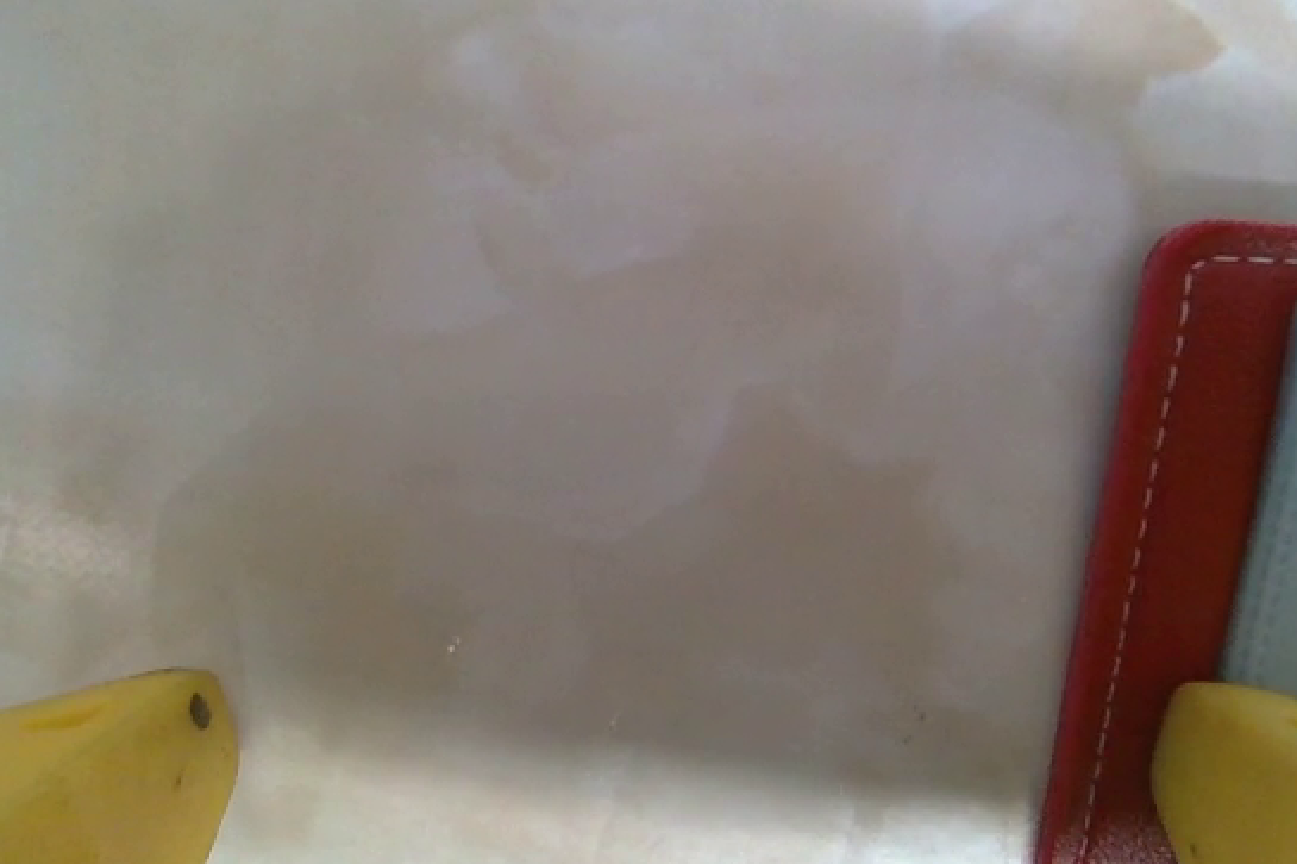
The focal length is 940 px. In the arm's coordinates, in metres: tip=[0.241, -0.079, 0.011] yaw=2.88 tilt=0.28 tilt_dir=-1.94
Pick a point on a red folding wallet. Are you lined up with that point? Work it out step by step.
Red folding wallet: at (1224, 282)
Where the gripper would land: (695, 710)
Offset right in the picture: about 0.048 m
Offset up in the picture: about 0.044 m
Picture right, in the arm's axes = (cos(yaw), sin(yaw)) = (cos(2.88), sin(2.88)) = (-0.966, 0.259)
Picture up, in the arm's axes = (-sin(yaw), cos(yaw)) = (-0.259, -0.966)
Move = offset right * picture right + offset up * picture up = 0.048 * (-0.966, 0.259) + 0.044 * (-0.259, -0.966) = (-0.058, -0.030) m
Target = tip + move = (0.241, -0.079) + (-0.058, -0.030) = (0.183, -0.109) m
Length of the move = sqrt((-0.058)^2 + (-0.030)^2) = 0.065 m
Lined up (within 0.02 m)? 0.065 >= 0.02, so no
